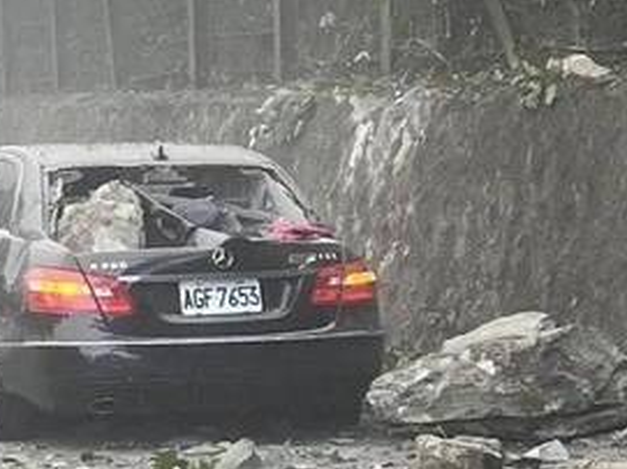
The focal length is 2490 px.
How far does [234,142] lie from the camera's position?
20.5 meters

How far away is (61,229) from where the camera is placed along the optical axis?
41.1 feet

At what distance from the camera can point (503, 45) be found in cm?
1657

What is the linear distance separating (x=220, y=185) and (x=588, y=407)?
2302 mm

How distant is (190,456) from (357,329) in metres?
1.26

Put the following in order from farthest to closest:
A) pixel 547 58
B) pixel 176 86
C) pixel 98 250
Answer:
pixel 176 86 → pixel 547 58 → pixel 98 250

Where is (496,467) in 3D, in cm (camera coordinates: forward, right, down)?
(1086, 80, 102)

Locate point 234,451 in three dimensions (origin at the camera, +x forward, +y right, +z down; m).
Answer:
(11.35, -0.36, 1.00)

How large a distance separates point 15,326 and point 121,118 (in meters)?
12.2

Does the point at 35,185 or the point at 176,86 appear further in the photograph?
the point at 176,86

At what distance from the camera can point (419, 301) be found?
15945mm

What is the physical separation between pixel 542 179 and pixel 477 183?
0.91 metres

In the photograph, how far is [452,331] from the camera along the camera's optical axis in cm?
1535

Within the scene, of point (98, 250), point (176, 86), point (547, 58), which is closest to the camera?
point (98, 250)

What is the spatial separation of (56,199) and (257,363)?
149cm

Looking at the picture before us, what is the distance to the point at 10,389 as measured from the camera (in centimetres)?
1233

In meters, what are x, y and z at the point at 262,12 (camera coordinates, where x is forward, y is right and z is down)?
(21.93, -0.45, -1.95)

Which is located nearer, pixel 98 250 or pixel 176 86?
pixel 98 250

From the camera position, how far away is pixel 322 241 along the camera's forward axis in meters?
12.4

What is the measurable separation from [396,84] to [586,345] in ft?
18.4

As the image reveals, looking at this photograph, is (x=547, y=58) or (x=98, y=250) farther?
(x=547, y=58)

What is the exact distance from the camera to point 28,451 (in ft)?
40.3

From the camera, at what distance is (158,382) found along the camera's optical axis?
39.0ft
